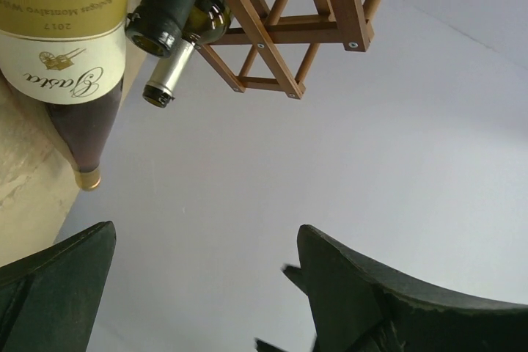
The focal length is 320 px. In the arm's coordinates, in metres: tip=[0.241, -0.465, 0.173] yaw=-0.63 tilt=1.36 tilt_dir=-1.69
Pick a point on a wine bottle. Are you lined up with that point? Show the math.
Wine bottle: pixel (158, 17)
Where the gripper would land if it went straight down: left of the picture
Error right in the picture: about 0.079 m
Error up in the picture: about -0.041 m
Picture right, in the arm's axes = (cos(yaw), sin(yaw)) = (cos(-0.63), sin(-0.63)) = (0.808, -0.589)
Picture up, in the arm's axes = (-sin(yaw), cos(yaw)) = (0.589, 0.808)
Move = error right * picture right + error up * picture up = 0.079 * (0.808, -0.589) + (-0.041) * (0.589, 0.808) = (0.040, -0.080) m
Target = tip + move = (0.241, -0.465) + (0.040, -0.080) = (0.281, -0.545) m
Length of the move = sqrt(0.040^2 + (-0.080)^2) = 0.089 m
Lined up (within 0.02 m)? 0.089 >= 0.02, so no
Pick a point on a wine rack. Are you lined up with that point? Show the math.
Wine rack: pixel (339, 25)
Where the gripper would land if it went straight down: left of the picture
Error right in the picture: about 0.147 m
Error up in the picture: about -0.152 m
Picture right, in the arm's axes = (cos(yaw), sin(yaw)) = (cos(-0.63), sin(-0.63)) = (0.808, -0.589)
Picture up, in the arm's axes = (-sin(yaw), cos(yaw)) = (0.589, 0.808)
Move = error right * picture right + error up * picture up = 0.147 * (0.808, -0.589) + (-0.152) * (0.589, 0.808) = (0.029, -0.209) m
Target = tip + move = (0.241, -0.465) + (0.029, -0.209) = (0.270, -0.674) m
Length of the move = sqrt(0.029^2 + (-0.209)^2) = 0.211 m
Lined up (within 0.02 m)? 0.211 >= 0.02, so no
